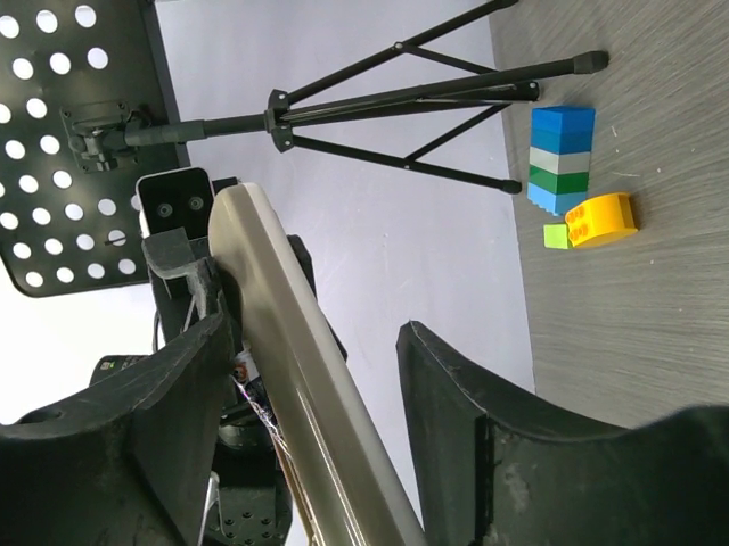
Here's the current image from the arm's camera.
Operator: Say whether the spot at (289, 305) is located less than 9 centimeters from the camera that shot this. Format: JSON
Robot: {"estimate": false}
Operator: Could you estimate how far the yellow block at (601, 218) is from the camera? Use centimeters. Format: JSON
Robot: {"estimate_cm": 42.3}
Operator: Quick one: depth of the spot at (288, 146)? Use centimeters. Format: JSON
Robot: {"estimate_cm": 55.8}
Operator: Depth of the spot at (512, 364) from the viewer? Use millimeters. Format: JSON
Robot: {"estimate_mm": 752}
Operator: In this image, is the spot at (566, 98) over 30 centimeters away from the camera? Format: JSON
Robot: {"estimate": true}
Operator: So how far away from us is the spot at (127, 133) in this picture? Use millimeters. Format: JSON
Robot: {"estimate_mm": 529}
